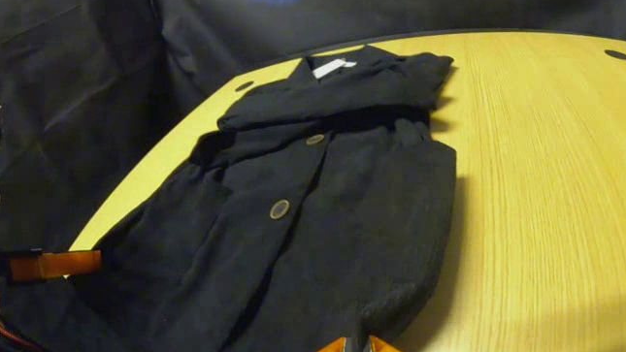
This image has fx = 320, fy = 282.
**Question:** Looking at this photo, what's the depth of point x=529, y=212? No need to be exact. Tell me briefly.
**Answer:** Point x=529, y=212 is at a depth of 205mm.

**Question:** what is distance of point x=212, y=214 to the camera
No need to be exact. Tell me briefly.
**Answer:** From the lens, point x=212, y=214 is about 333mm away.

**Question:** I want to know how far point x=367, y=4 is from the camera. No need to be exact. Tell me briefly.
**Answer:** The camera's distance to point x=367, y=4 comes out to 813mm.

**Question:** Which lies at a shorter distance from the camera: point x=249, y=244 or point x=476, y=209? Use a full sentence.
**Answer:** The nearer to the camera, of point x=249, y=244 and point x=476, y=209, is point x=476, y=209.

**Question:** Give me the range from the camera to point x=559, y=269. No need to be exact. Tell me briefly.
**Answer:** From the lens, point x=559, y=269 is about 158mm away.

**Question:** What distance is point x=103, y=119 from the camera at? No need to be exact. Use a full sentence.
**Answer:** From where the picture was taken, point x=103, y=119 is about 850mm away.

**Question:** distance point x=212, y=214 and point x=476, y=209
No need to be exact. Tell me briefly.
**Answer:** The Euclidean distance from point x=212, y=214 to point x=476, y=209 measures 261mm.

